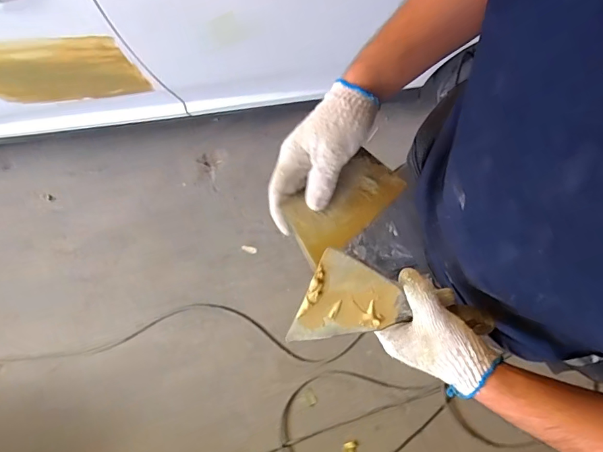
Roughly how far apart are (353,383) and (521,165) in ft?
4.087

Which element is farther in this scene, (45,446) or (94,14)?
(45,446)

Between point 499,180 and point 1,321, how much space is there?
182.0 cm

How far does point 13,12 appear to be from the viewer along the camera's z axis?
91.9 centimetres

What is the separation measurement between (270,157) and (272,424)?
2.994ft

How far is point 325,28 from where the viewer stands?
101.9 centimetres

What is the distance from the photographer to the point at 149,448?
141.0 cm

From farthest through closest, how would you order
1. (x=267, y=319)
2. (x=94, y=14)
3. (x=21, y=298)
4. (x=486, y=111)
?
1. (x=21, y=298)
2. (x=267, y=319)
3. (x=94, y=14)
4. (x=486, y=111)

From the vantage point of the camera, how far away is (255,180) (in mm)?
1514

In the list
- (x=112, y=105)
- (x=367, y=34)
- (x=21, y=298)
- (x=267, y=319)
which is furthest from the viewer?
(x=21, y=298)

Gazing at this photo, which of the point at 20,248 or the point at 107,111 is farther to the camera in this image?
the point at 20,248

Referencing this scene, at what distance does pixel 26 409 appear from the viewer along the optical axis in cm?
149.8

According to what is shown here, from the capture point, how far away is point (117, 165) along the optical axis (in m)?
1.640

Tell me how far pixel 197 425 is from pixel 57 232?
0.871m

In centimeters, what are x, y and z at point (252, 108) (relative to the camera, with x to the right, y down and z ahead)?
(-15.3, -37.6, 134.4)

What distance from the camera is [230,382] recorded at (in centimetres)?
142.5

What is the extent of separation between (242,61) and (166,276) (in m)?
0.803

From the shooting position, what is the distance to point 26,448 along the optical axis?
147.0 centimetres

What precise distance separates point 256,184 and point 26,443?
116.3 cm

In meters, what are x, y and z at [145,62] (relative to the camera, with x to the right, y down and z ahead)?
(-0.376, -0.398, 1.046)

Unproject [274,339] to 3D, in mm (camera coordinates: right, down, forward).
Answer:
(-90, 390, 1434)

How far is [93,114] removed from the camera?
1332 mm
